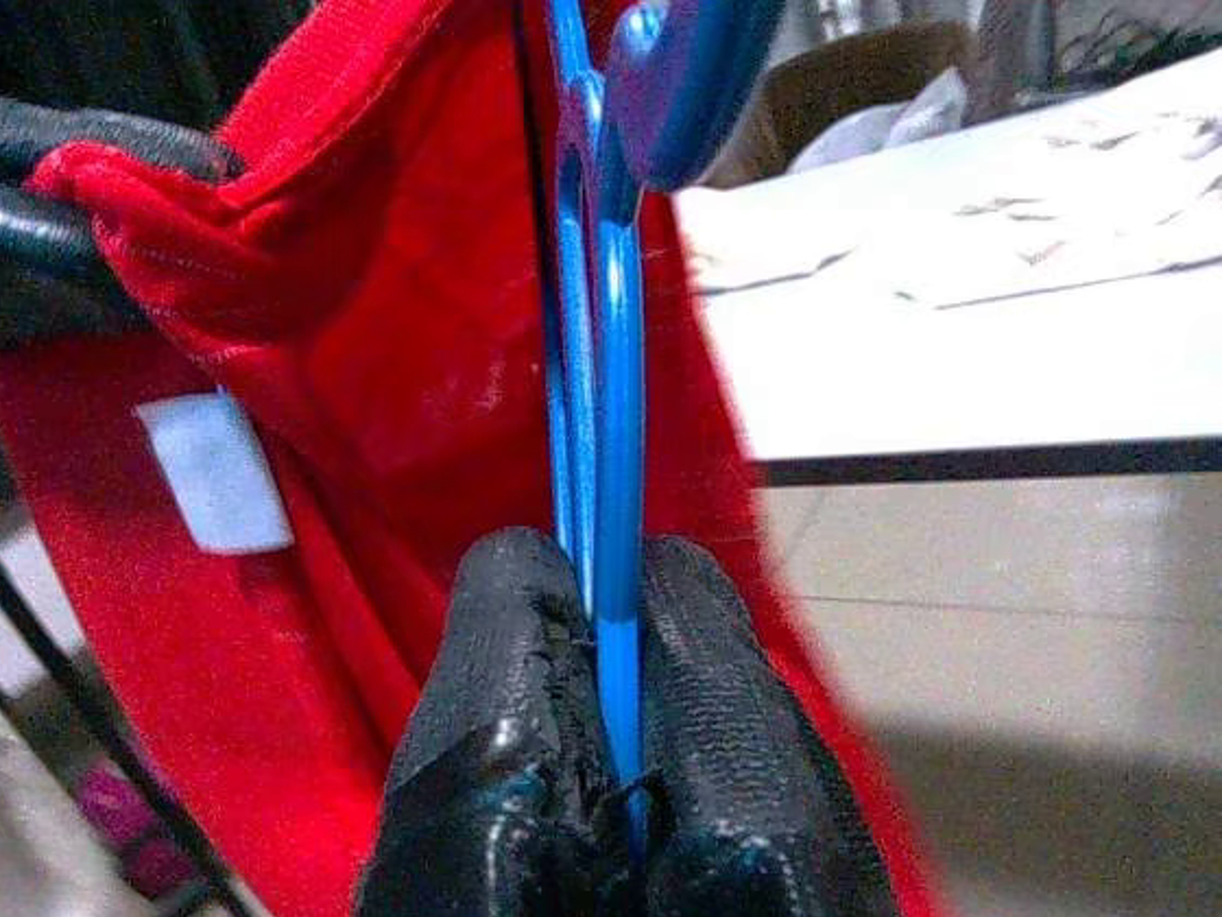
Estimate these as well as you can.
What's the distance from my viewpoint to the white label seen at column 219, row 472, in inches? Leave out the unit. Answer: 5.7
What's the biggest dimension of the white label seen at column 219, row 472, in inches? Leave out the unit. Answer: 1.1
